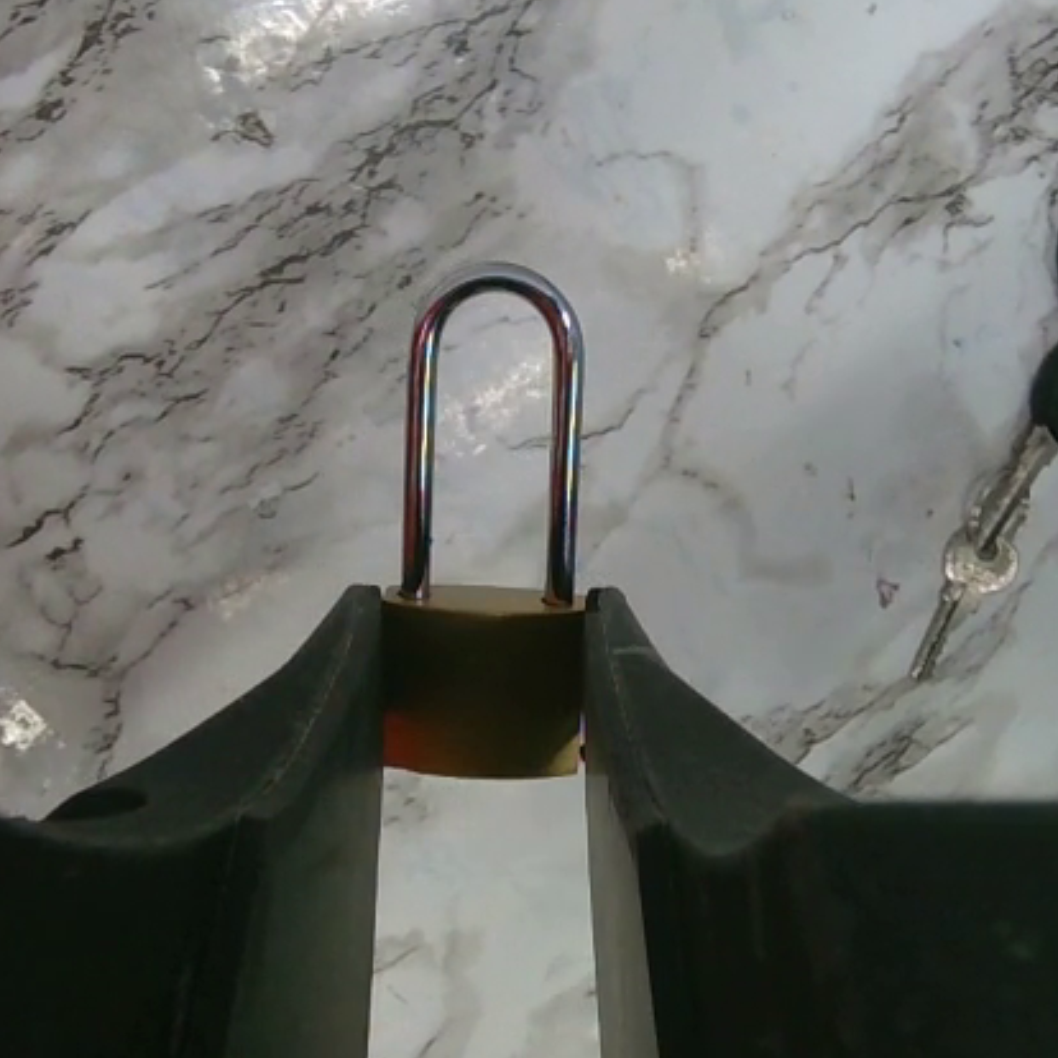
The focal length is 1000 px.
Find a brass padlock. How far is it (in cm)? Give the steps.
Location: (484, 660)
Edge pixels: (405, 521), (576, 521)
Span in the image = 576 - 405 = 171 px
Actual span ≈ 2.4 cm
Depth = focal length × actual span / span in the image = 1000 × 2.4 / 171 = 14.0 cm
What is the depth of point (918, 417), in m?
0.245
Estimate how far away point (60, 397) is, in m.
0.178
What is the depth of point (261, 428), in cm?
19.1
